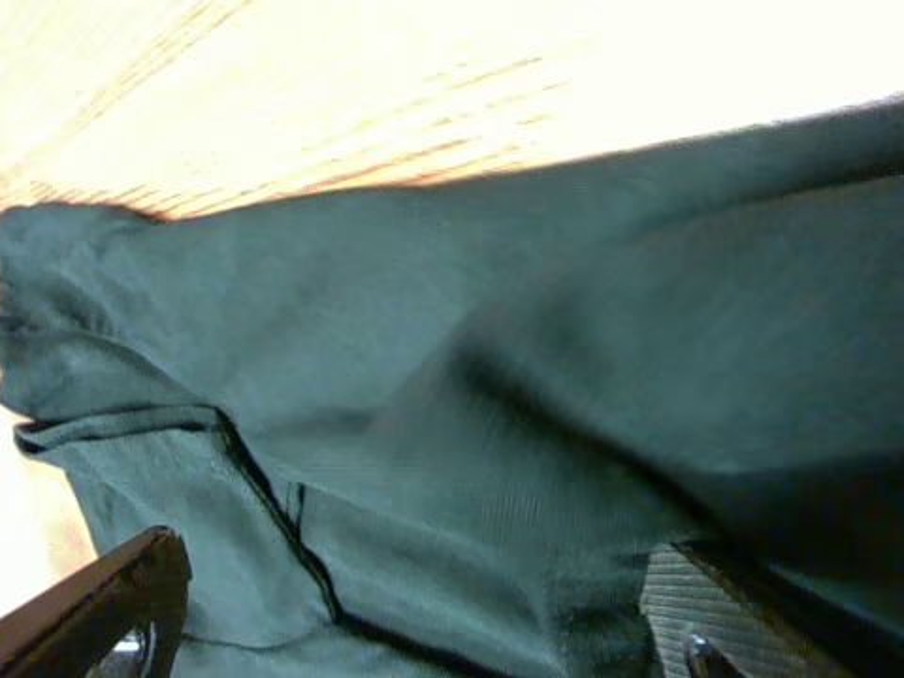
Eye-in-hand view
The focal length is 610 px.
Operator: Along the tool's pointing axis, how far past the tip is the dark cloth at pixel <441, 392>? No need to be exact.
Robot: 6 centimeters
